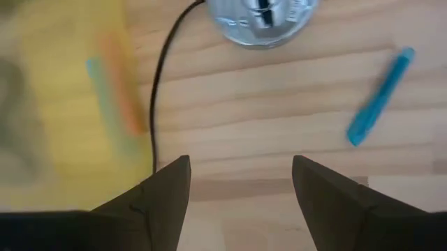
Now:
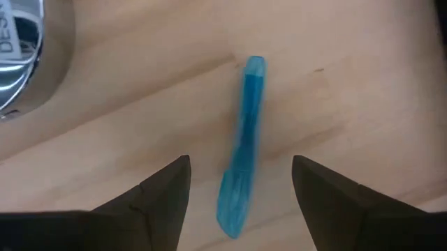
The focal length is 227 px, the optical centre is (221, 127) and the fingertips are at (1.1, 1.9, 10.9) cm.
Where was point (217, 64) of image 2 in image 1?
[378, 49]
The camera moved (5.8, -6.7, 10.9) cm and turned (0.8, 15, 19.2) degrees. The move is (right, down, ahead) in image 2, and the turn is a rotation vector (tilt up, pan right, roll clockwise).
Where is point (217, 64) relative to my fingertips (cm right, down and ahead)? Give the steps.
Match in image 1: (378, 49)
Lens distortion: too large to triangulate
Depth ≈ 10.9 cm
Right of the camera = (x - centre x) * depth / focal length = (217 - 221) * 10.9 / 227 = -0.2 cm
Down from the camera = (y - centre y) * depth / focal length = (64 - 127) * 10.9 / 227 = -3.0 cm
From the fingertips = (right, down, depth) - fingertips = (-0.2, -3.0, 10.9) - (1.1, 1.9, 10.9) = (-1.3, -4.9, 0.0) cm
Is that point where the fingertips would close? no
